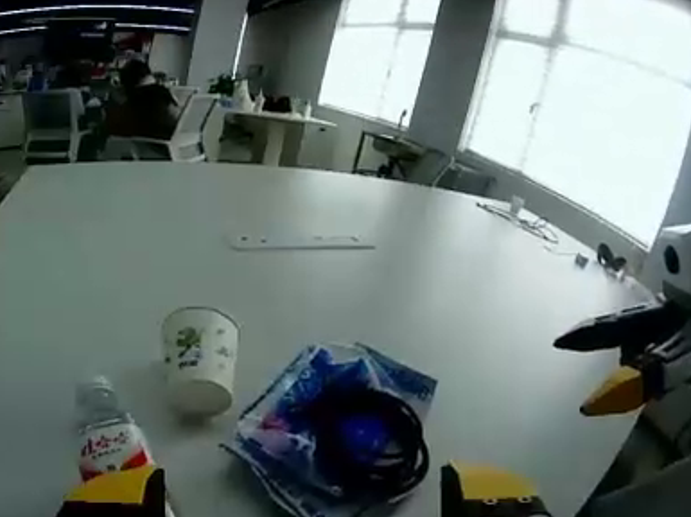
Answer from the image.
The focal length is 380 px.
object width the white paper cup @ (198, 334) (mm) = 56
sensor-to-white paper cup @ (198, 334) distance (mm) = 302
